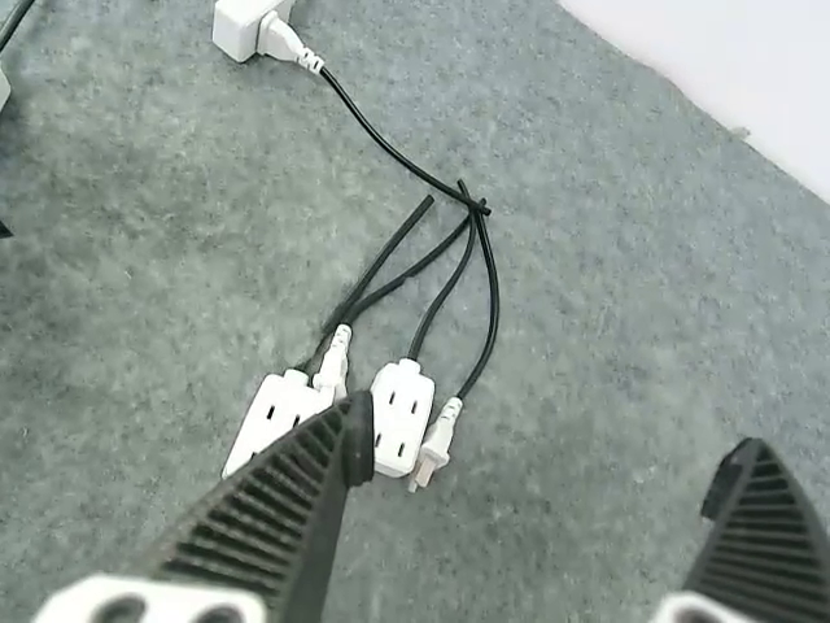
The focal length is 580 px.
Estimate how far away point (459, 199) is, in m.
0.350
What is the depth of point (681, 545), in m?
0.322
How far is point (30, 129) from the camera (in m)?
0.279
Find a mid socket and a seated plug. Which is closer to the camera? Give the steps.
Mid socket: at (400, 413), depth ~ 27.7 cm
Seated plug: at (288, 34), depth ~ 32.5 cm
Compare the depths: 27.7 < 32.5
Answer: mid socket
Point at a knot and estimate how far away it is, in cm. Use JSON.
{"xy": [474, 207], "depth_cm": 35.0}
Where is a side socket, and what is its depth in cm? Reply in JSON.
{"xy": [275, 413], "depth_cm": 25.7}
